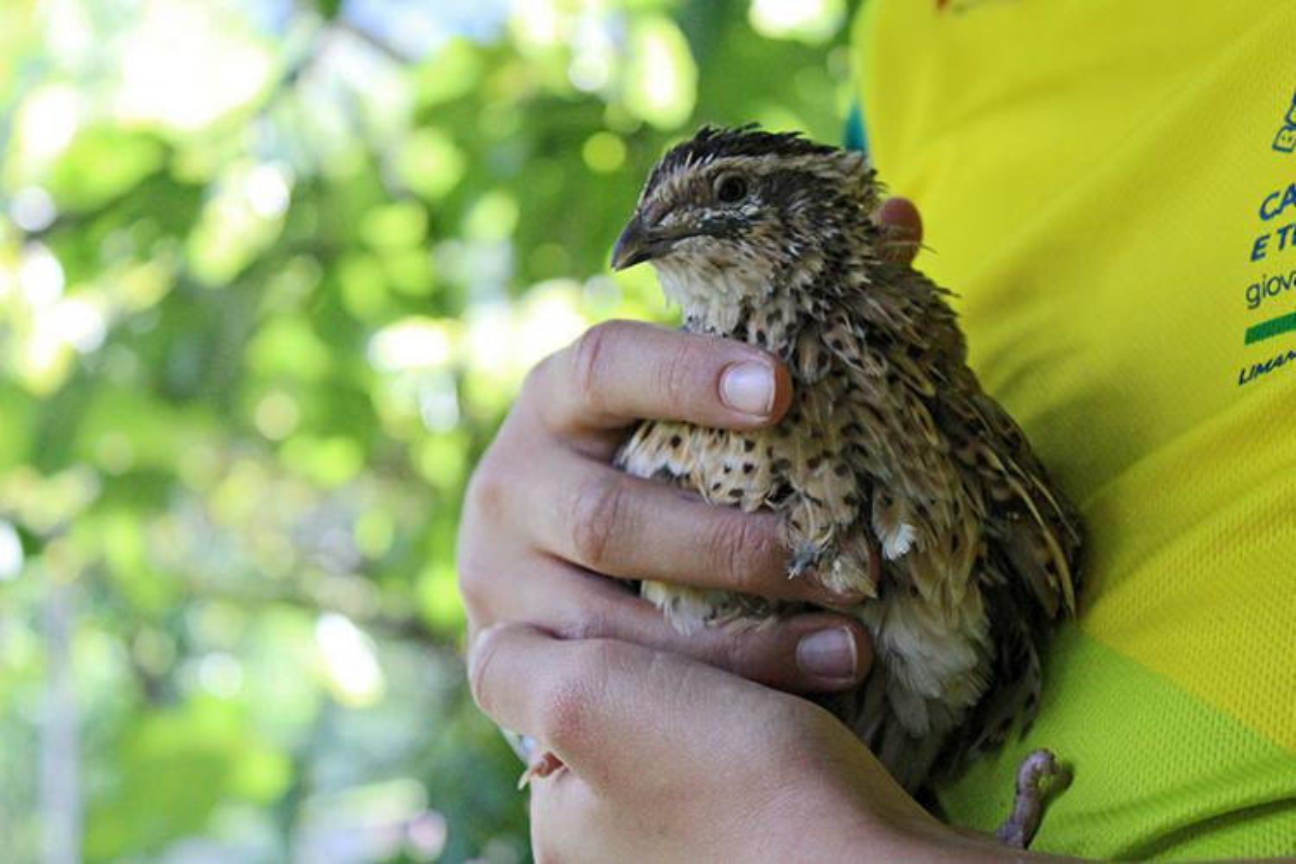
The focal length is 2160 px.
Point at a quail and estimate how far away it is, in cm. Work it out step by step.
Pixel: (861, 448)
Edges: (705, 132), (1037, 821)
Span in pixels = √((1037 - 705)² + (821 - 132)²) = 765 px
Actual span ≈ 12.3 cm
Depth = focal length · actual span / span in pixels = 2160 · 12.3 / 765 = 34.7 cm
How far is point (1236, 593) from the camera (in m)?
0.307
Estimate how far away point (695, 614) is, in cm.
35.0
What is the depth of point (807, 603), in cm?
34.4
